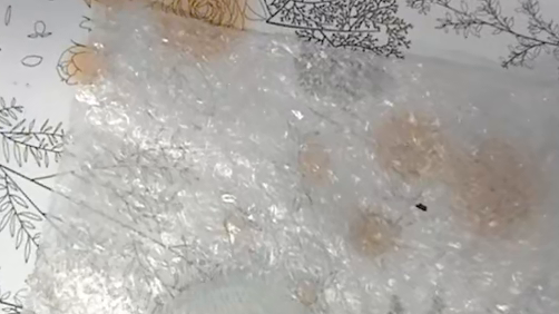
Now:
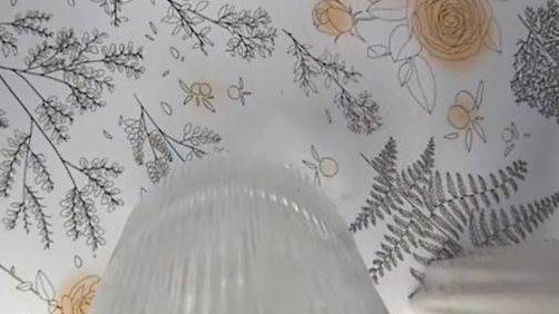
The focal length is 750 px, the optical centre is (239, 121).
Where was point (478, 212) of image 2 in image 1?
out of view
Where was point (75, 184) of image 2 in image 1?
out of view
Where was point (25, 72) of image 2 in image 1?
out of view
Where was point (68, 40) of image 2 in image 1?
out of view
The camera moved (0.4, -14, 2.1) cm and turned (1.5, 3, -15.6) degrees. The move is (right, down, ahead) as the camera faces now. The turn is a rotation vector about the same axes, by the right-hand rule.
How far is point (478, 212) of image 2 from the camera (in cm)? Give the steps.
Same point in image 1: out of view, so can't triangulate
Estimated depth ≈ 34.1 cm
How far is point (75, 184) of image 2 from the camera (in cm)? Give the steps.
Same point in image 1: out of view, so can't triangulate
Estimated depth ≈ 31.5 cm
